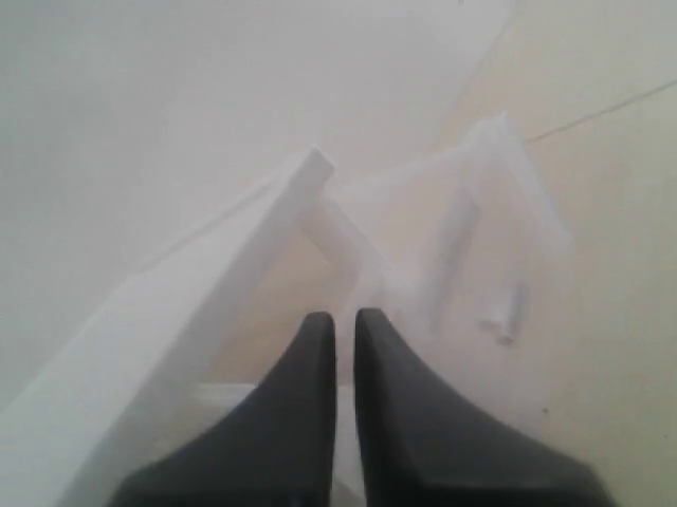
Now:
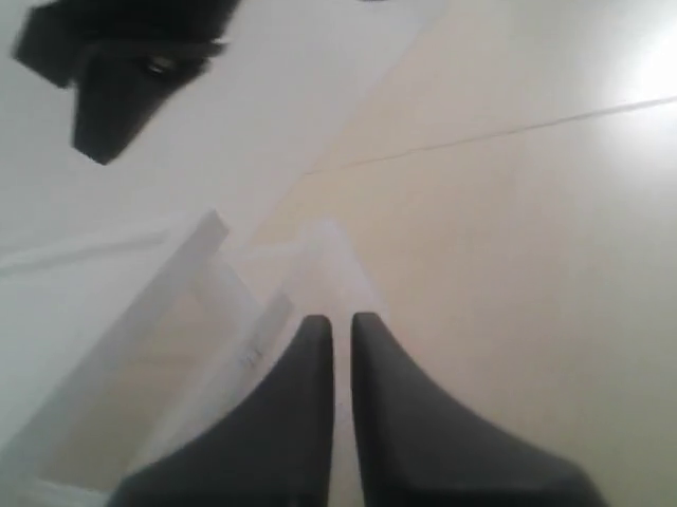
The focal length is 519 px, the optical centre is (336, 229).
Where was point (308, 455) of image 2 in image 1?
on the gripper
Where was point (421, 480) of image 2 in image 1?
on the gripper
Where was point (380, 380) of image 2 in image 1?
on the gripper
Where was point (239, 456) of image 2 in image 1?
on the gripper
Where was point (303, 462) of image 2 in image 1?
on the gripper
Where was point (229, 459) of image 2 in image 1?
on the gripper
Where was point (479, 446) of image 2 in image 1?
on the gripper
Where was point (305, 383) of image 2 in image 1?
on the gripper
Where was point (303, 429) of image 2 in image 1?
on the gripper
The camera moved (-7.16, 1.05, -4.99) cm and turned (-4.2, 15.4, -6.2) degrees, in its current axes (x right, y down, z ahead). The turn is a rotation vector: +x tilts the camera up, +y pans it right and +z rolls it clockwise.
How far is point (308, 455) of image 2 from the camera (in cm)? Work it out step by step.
In image 1: it moves with the camera, so can't triangulate
Depth ≈ 5.9 cm
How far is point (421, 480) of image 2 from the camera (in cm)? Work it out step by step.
In image 1: it moves with the camera, so can't triangulate
Depth ≈ 5.2 cm
